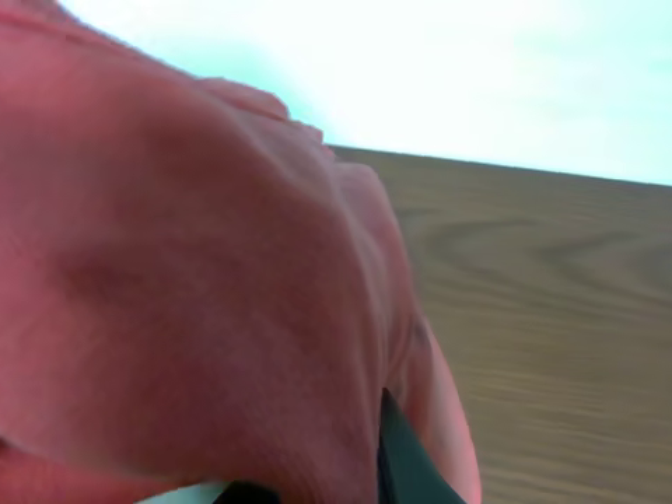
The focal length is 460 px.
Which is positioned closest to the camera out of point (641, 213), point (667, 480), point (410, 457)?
point (410, 457)

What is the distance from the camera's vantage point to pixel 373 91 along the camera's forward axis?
40.0cm

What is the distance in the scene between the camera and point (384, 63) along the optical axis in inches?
14.69

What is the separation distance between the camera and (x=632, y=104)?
390mm

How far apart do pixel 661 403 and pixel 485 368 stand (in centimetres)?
15.4

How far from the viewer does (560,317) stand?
40.6 centimetres

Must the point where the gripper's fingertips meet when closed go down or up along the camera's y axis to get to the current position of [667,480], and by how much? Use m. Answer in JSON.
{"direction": "down", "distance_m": 0.145}

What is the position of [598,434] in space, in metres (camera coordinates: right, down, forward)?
(0.211, 0.147, 0.360)

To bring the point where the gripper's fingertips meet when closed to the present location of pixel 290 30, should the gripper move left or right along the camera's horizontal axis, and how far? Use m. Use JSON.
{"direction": "left", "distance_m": 0.035}

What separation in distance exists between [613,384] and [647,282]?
11.7 centimetres

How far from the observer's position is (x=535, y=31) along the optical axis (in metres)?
0.34

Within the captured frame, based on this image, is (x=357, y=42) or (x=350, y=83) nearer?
(x=357, y=42)

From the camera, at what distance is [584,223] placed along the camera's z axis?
457mm

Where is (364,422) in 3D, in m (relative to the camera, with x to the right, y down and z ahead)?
(0.005, 0.030, 0.079)

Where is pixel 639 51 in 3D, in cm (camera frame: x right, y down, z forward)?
(23.3, -15.4, 34.4)

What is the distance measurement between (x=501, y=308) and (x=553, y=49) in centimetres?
21.5

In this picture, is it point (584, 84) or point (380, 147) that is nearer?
point (584, 84)

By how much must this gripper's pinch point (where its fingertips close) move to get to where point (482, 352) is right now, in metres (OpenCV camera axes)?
(0.124, 0.050, 0.287)

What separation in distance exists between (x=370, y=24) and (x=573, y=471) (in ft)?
1.23

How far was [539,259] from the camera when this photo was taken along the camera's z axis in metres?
0.43

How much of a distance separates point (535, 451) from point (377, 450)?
1.122ft

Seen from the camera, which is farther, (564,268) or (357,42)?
(564,268)

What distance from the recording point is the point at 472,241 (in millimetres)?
433

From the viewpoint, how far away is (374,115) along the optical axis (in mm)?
425

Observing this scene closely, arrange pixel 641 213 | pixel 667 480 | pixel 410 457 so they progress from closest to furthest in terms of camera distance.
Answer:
pixel 410 457 → pixel 667 480 → pixel 641 213

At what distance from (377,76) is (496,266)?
0.20 m

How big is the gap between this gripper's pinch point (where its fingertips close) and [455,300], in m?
0.33
